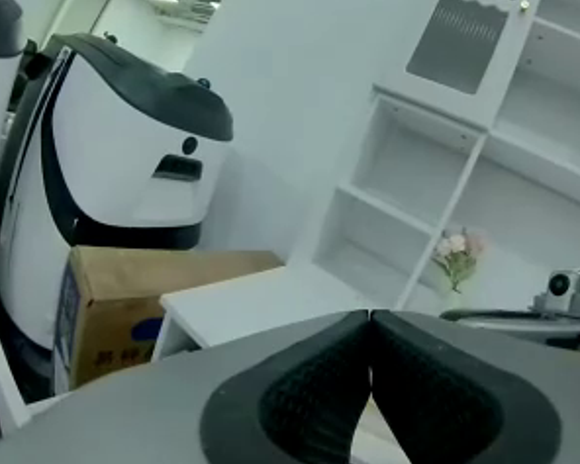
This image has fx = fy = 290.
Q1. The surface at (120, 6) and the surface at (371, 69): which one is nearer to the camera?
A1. The surface at (371, 69)

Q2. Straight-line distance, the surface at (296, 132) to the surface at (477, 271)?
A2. 0.791 m

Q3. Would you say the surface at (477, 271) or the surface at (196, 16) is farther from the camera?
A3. The surface at (196, 16)

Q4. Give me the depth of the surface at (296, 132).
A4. 1.075 m

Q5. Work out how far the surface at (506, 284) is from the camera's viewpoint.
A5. 0.728 m

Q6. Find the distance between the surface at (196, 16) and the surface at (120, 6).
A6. 2.043 m

